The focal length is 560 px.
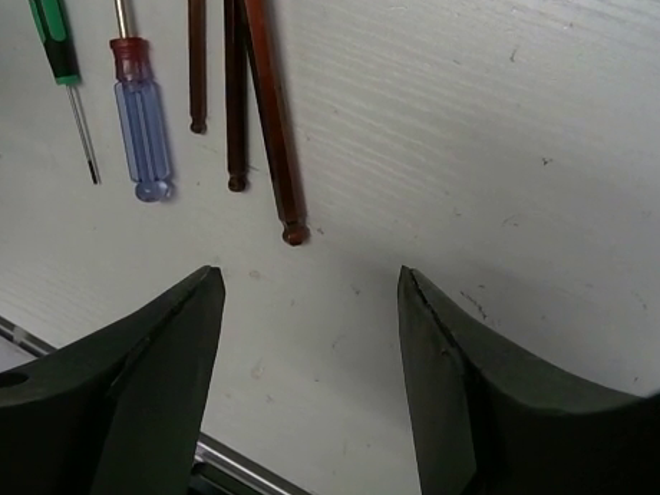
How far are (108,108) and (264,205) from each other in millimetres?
91

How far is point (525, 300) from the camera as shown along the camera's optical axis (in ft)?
0.761

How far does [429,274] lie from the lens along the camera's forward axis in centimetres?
24.2

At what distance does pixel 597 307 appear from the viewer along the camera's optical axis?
224 millimetres

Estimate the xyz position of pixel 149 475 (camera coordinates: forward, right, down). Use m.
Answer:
(0.093, -0.029, 0.037)

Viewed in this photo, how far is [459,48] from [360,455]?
0.198 m

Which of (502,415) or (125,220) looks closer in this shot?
(502,415)

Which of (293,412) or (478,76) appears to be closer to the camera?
(478,76)

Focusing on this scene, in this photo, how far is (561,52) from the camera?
0.197 metres

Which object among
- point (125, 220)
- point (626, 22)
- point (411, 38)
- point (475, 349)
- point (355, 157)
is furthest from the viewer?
point (125, 220)

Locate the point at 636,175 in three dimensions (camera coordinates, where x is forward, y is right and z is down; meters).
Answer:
(0.203, 0.112, -0.026)

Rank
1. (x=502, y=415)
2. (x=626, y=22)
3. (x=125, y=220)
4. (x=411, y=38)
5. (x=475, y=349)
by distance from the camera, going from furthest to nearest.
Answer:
(x=125, y=220), (x=411, y=38), (x=626, y=22), (x=475, y=349), (x=502, y=415)

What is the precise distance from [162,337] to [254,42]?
0.155 m

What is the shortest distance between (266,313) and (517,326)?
11.6 centimetres

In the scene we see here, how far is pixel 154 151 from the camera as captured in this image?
0.256 m

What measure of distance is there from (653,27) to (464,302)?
0.124 meters

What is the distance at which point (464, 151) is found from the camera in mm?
220

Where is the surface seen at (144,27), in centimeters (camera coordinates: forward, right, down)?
(24.5, -8.3, -9.8)

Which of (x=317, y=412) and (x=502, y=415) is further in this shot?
(x=317, y=412)

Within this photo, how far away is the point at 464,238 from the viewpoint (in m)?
0.232

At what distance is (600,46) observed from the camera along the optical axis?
0.192 meters

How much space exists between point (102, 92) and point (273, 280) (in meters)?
0.121

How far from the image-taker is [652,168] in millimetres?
201
